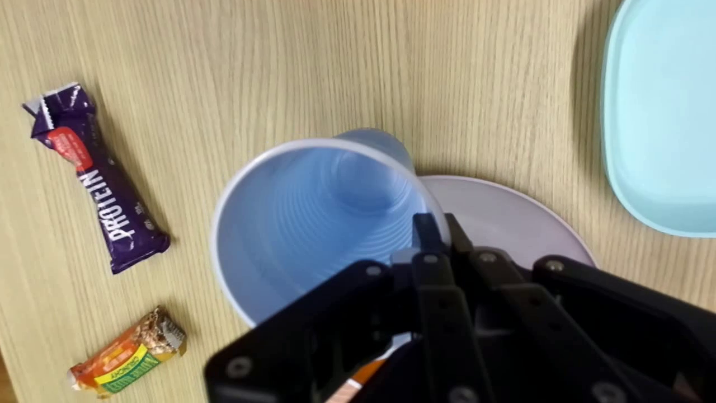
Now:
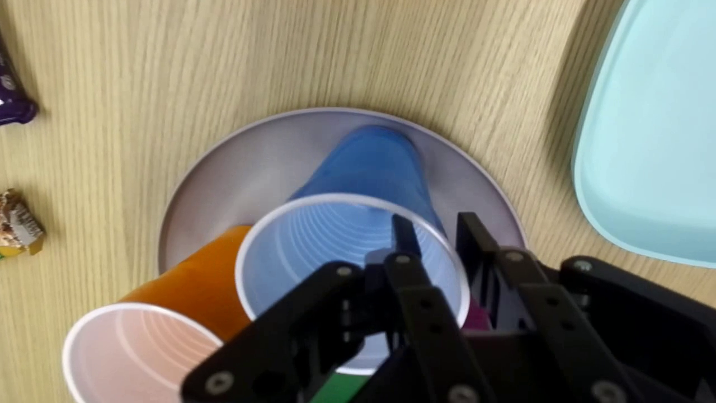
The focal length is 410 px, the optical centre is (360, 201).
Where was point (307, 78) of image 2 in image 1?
hidden
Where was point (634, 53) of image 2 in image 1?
[631, 73]
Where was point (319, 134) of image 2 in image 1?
hidden
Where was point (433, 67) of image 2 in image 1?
[465, 128]
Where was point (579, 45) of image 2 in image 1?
[581, 79]
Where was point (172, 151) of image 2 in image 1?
hidden
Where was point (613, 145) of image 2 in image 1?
[640, 149]
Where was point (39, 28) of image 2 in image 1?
[164, 179]
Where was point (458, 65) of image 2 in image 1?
[486, 121]
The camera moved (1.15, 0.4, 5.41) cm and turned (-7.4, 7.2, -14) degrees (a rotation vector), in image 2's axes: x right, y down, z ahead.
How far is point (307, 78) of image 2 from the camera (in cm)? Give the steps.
In image 1: hidden, so can't triangulate
Estimated depth ≈ 25.4 cm
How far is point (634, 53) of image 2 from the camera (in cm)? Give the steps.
In image 1: (631, 73)
Lens distortion: small
Without the rotation = (631, 73) rotated by (7.4, -7.2, 14) degrees = (599, 87)
Disparity in x = 599 - 634 = -35 px
Pixels from centre = 599 - 360 = 239 px
Depth = (focal length · move right - pixels from centre · move ahead) / disparity = (410 · 1.15 - 239 · 5.41) / (-35) = (471.5 - 1292.99) / (-35) = -821.49 / (-35) = 23.5 cm
